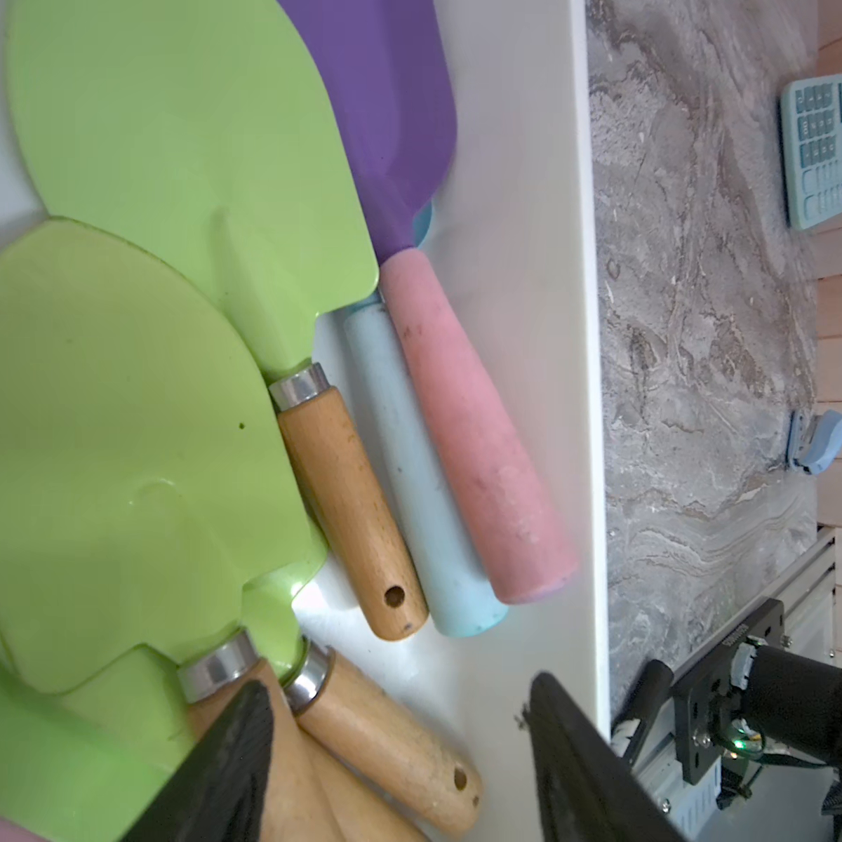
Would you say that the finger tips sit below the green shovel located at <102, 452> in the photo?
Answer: yes
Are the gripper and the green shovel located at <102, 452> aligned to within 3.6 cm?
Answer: no
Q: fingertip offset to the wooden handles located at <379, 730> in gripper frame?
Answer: left 0.6 cm; down 5.9 cm; forward 3.1 cm
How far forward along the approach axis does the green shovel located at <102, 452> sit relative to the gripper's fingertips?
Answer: 3.4 cm
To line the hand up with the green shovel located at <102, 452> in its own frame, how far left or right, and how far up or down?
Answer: left 7.0 cm; up 3.4 cm
